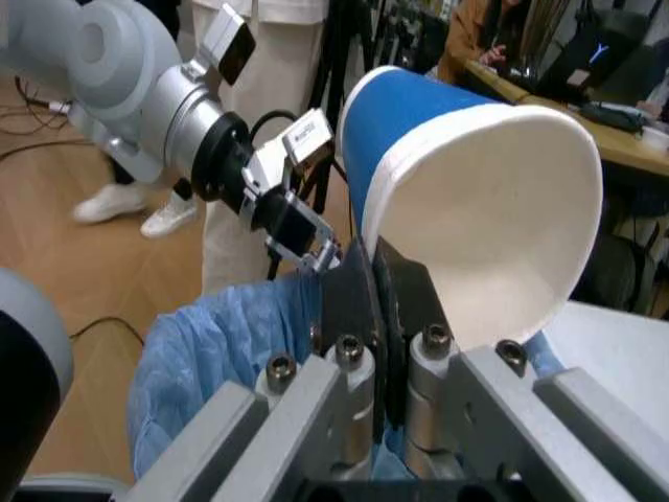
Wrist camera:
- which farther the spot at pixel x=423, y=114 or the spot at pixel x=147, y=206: spot at pixel x=147, y=206
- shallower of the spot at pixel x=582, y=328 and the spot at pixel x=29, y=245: spot at pixel x=582, y=328
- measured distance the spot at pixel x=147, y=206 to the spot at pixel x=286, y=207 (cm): 157
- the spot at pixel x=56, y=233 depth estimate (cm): 136
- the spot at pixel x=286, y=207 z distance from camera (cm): 27
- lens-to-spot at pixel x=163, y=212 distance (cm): 150
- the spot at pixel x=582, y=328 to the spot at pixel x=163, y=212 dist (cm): 156
